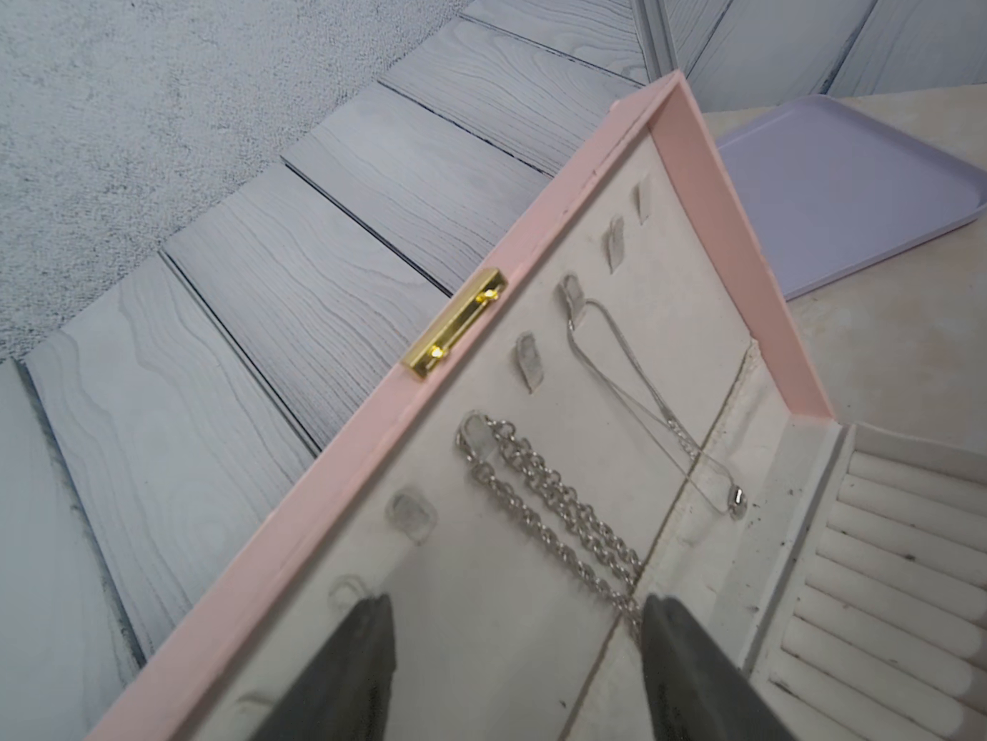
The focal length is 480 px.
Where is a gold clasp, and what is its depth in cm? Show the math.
Pixel: (479, 292)
Opposite edges: (410, 369), (499, 271)
Size in the image = √((499 - 410)² + (369 - 271)²) = 132 px
True size ≈ 3.3 cm
Distance = focal length · true size / size in the image = 480 · 3.3 / 132 = 12.0 cm
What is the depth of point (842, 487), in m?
0.214
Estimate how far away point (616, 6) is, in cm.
61.1
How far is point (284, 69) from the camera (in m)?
0.418
